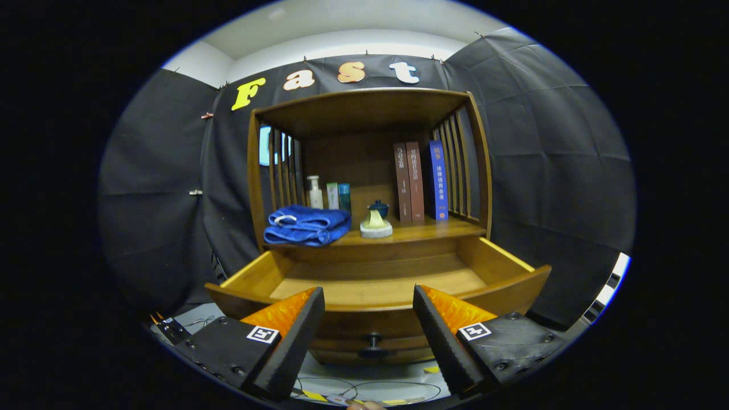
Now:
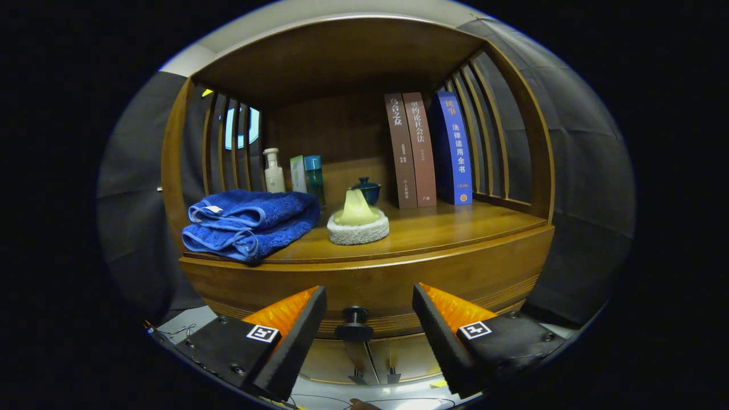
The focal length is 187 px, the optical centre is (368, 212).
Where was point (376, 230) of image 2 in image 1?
[386, 232]
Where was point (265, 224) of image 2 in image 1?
[330, 227]
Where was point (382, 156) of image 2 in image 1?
[390, 184]
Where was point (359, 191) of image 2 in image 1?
[376, 210]
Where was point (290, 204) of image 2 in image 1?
[339, 217]
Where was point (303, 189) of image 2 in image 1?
[336, 206]
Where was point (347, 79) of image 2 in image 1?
[367, 125]
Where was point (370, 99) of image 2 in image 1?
[383, 138]
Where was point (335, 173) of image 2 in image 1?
[357, 195]
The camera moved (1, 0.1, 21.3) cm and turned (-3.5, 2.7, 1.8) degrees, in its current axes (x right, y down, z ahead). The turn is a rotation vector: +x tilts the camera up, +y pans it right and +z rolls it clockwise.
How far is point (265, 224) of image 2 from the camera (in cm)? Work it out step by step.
In image 1: (330, 227)
Lens distortion: too large to triangulate
Depth by eye ≈ 18.4 cm
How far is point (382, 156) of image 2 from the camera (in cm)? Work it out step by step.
In image 1: (390, 184)
Lens distortion: too large to triangulate
Depth by eye ≈ 48.4 cm
